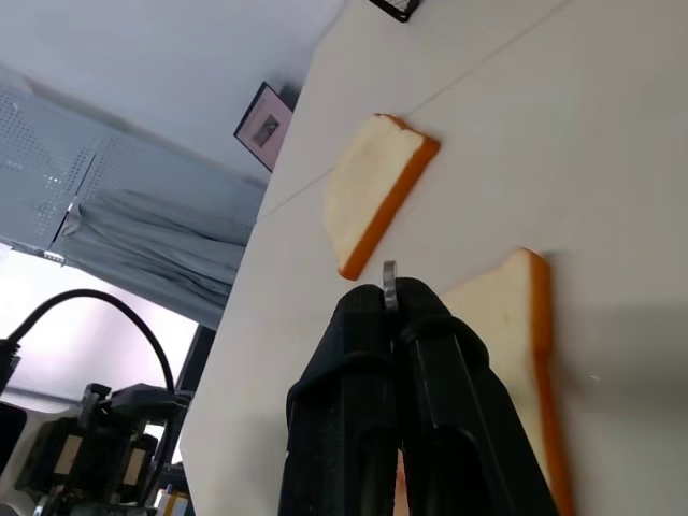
**Question:** Work out how far the point at x=614, y=492 is from the camera's viewpoint. Answer in inches. Leave out the unit.
**Answer:** 4.6

**Question:** How far do you reckon the point at x=55, y=209 is from the point at x=432, y=194 (inches)? Leave out the unit.
**Answer:** 62.7

**Question:** What distance separates the point at x=558, y=309 from the camera (inches)? Leave out the unit.
**Answer:** 6.0

**Question:** What's the straight distance from the point at x=18, y=439 over to the point at x=558, y=309 (inches)? Leave out the unit.
**Answer:** 11.1

**Question:** Between the point at x=614, y=492 and the point at x=341, y=384, how far is it (inches)? Leave out the unit.
**Answer:** 4.1

**Question:** Guess how far the point at x=55, y=209 is from the lens. Answer in inches. Leave out the unit.
**Answer:** 57.5

**Question:** I want to know how far the point at x=18, y=439 is from the camera. Answer in inches. Leave out the unit.
**Answer:** 9.2

